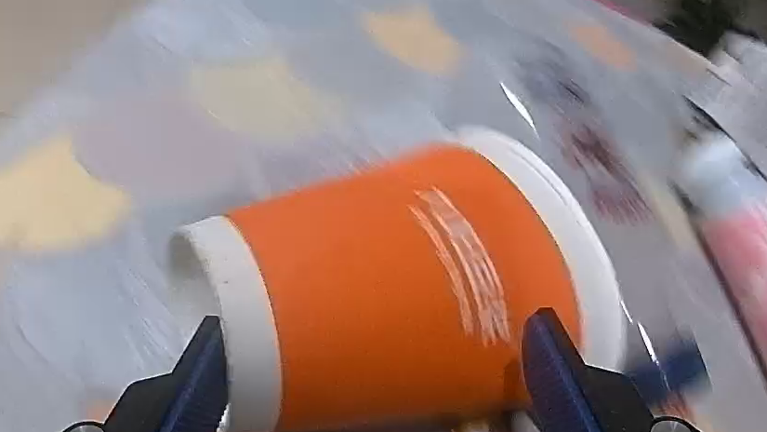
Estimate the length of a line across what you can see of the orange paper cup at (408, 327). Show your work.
True size ~ 6.6 cm
Endpoints: (355, 174), (439, 417)
Apparent size = sqrt((439 - 355)**2 + (417 - 174)**2) = 257 px
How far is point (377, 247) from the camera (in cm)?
13.0
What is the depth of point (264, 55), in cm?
23.3
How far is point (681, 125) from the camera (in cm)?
33.0
